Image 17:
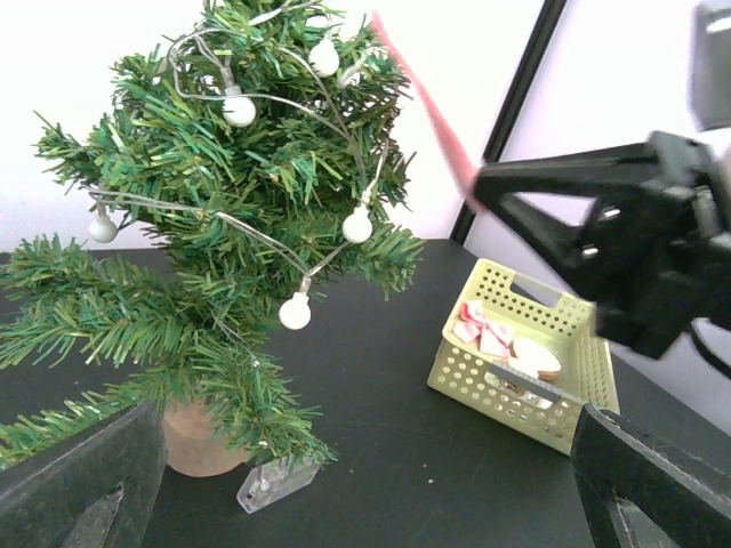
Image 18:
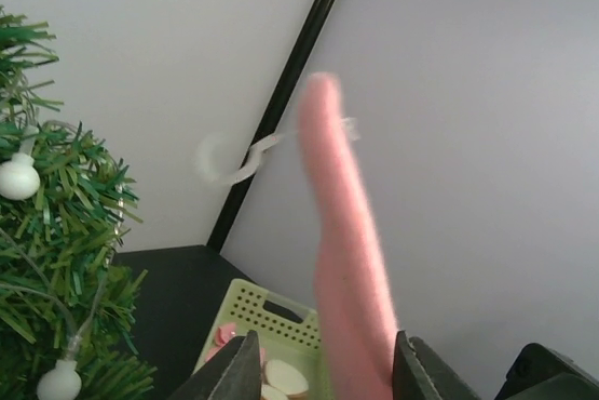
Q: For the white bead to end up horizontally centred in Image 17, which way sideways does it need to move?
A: right
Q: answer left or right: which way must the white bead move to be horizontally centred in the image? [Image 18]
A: right
